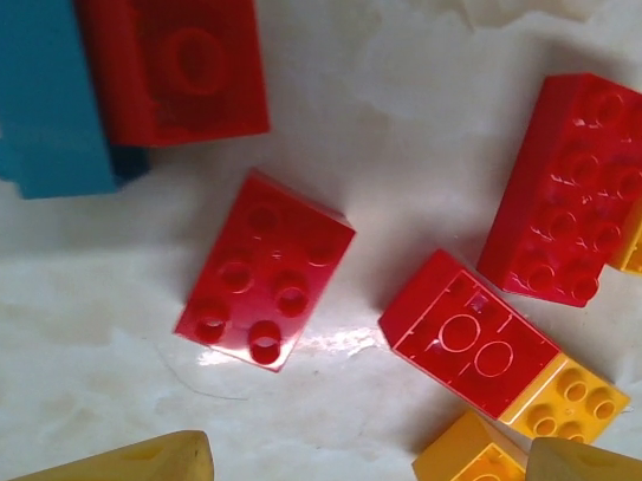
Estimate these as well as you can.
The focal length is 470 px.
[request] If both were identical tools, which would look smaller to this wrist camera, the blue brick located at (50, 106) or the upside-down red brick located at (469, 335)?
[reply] The upside-down red brick.
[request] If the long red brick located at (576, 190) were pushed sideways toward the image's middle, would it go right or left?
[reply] Left.
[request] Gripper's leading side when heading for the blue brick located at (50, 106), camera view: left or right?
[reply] Left.
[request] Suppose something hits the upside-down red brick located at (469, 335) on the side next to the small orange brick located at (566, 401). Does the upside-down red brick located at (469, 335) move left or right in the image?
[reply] Left.
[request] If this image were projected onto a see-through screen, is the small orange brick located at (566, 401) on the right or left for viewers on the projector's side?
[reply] Right.
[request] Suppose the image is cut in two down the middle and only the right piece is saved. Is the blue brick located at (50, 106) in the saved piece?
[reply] No.
